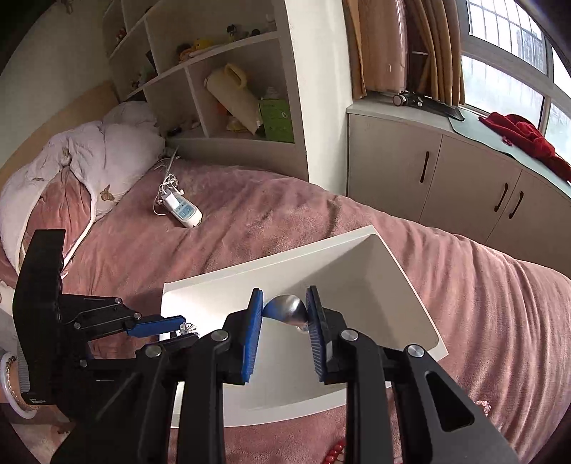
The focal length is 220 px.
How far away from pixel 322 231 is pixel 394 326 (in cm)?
21.3

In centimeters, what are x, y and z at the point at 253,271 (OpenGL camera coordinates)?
(-3.8, -4.1, -25.8)

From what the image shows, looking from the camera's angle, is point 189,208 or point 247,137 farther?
point 247,137

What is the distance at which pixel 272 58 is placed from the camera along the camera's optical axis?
42.5 cm

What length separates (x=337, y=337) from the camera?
8.1 cm

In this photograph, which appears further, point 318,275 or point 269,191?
point 269,191

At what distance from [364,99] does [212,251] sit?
2.813 feet

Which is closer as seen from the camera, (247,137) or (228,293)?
(228,293)

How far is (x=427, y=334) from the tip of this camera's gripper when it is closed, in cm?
16.2

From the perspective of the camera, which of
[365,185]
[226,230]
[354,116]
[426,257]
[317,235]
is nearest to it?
[426,257]

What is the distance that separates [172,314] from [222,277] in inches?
3.48

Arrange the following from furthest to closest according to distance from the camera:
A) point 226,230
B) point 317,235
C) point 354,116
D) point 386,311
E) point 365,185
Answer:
point 365,185 → point 354,116 → point 226,230 → point 317,235 → point 386,311

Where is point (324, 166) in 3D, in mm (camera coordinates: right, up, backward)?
(124, 224, -663)

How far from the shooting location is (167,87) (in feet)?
2.34

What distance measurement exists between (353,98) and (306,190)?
0.54 m

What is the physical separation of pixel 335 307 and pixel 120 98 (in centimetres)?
138.6

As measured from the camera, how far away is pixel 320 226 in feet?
1.34

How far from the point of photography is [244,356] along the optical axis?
0.237ft

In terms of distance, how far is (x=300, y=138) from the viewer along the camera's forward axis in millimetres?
503

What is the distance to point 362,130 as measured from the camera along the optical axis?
2.339ft

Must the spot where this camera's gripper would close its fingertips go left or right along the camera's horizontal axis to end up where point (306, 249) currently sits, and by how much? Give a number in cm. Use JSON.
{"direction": "right", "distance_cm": 2.4}

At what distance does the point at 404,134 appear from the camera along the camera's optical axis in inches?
24.78

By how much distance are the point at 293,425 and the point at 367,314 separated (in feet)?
0.61

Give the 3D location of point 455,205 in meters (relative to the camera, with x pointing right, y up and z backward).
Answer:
(0.676, 0.126, -0.675)

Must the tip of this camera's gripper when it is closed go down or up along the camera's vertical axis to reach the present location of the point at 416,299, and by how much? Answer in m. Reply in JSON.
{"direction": "down", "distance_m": 0.028}

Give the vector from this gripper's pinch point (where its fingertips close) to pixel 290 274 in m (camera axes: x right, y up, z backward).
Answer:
(0.006, -0.010, -0.148)

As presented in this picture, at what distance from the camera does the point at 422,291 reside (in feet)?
0.91
